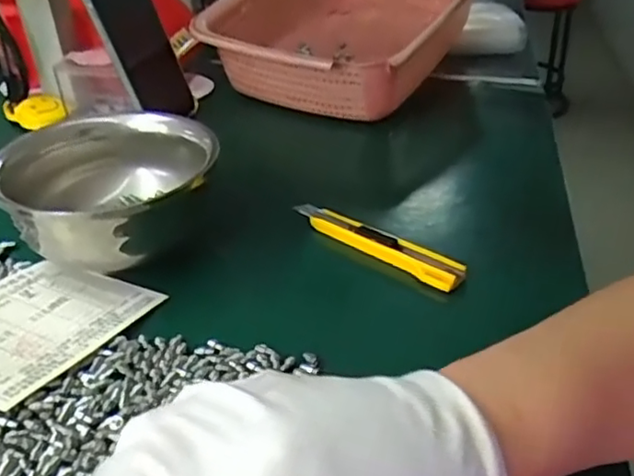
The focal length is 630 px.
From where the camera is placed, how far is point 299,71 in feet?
1.762

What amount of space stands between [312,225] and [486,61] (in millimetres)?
367

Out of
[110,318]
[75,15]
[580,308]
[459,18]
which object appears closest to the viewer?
[580,308]

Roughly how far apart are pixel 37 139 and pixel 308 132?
257 mm

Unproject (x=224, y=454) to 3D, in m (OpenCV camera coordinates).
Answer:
(-0.024, 0.057, 0.169)

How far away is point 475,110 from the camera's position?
0.584 metres

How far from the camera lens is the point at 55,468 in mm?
277

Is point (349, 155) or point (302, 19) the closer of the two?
point (349, 155)

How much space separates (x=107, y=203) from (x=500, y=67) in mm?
442

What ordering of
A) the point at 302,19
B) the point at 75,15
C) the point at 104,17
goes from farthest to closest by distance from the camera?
1. the point at 302,19
2. the point at 75,15
3. the point at 104,17

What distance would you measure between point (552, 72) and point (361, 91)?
243.3 cm

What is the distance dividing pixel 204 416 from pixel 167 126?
28.2cm

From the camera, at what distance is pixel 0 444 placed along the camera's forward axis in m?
0.289

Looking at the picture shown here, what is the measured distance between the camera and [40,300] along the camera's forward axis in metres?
0.369

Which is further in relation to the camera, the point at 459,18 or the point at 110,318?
the point at 459,18

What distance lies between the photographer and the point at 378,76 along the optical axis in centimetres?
52.0

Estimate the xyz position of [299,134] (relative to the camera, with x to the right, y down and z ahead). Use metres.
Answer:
(-0.015, -0.096, 0.592)

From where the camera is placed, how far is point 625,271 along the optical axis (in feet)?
7.846

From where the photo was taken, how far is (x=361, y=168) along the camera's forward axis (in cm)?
57.8

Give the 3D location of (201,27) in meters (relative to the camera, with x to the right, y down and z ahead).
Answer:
(-0.101, -0.186, 0.571)

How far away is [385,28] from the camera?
79.0cm

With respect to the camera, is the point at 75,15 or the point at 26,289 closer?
the point at 26,289

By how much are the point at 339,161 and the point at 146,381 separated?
0.318 metres
